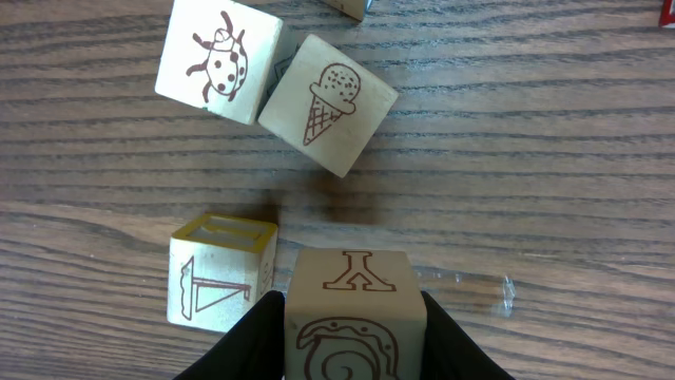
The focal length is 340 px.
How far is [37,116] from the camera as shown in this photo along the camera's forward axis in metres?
0.13

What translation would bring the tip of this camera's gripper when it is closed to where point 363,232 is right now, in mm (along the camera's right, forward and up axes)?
(11, 39, 17)

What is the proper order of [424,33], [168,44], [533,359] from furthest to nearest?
1. [533,359]
2. [424,33]
3. [168,44]

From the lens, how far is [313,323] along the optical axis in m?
0.07

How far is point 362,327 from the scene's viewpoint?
0.07 m

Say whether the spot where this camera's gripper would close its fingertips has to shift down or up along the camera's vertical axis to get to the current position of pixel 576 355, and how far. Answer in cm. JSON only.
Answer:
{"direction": "down", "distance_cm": 3.5}

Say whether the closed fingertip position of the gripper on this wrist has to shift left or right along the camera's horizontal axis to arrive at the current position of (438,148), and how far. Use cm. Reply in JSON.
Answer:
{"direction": "right", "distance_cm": 3.8}

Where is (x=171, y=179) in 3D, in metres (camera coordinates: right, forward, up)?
(-0.065, 0.133, 0.004)

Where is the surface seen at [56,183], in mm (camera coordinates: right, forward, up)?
(-113, 136, 3)

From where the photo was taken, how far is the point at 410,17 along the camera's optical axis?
0.12 m

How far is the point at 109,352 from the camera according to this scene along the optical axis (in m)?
0.15

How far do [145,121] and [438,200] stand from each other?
11.5cm

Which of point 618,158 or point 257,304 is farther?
point 618,158

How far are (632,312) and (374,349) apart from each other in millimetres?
129

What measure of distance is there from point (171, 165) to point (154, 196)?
1.5 centimetres

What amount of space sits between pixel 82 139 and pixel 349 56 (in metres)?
0.11

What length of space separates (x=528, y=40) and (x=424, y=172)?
57 millimetres

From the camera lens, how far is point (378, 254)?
9.4 cm

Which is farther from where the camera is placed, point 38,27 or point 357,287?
point 38,27

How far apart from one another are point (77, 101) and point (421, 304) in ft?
0.46

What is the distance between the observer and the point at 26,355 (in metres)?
0.15

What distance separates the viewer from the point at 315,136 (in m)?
0.10

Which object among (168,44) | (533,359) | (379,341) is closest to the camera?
(379,341)

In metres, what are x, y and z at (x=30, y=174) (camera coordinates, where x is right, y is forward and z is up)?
(-0.123, 0.135, 0.006)

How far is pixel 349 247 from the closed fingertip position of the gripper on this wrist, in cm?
4.3

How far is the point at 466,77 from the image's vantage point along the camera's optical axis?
0.397 feet

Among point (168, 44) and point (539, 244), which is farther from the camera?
point (539, 244)
